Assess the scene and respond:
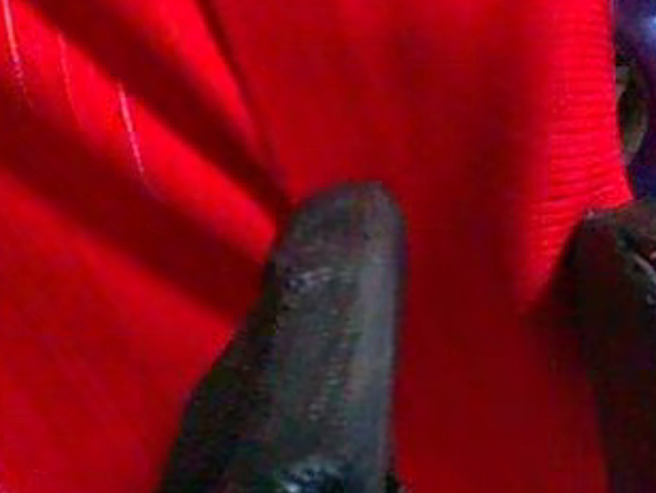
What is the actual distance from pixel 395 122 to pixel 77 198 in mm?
47

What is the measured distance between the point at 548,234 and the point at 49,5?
0.071 metres

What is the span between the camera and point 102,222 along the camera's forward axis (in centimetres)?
12.3

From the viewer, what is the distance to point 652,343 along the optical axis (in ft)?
0.223

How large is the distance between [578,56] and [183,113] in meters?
0.051

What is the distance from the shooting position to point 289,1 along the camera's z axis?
106mm

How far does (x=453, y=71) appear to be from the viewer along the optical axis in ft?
0.323

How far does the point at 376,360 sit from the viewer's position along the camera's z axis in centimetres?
6.8

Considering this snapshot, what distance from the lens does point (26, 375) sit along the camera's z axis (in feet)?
0.439

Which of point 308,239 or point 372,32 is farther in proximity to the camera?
point 372,32

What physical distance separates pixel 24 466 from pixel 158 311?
0.113ft

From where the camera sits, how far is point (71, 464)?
0.135m

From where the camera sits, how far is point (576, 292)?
9.1 cm

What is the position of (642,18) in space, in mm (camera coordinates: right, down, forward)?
(39, -28, 100)

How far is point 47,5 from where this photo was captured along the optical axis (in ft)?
0.376

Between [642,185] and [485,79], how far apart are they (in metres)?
0.033

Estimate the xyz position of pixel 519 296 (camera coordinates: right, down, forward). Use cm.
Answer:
(2.2, 0.6, 9.5)

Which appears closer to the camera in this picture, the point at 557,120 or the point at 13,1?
the point at 557,120

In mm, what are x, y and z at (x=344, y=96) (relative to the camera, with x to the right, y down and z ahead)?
(2, -19, 106)
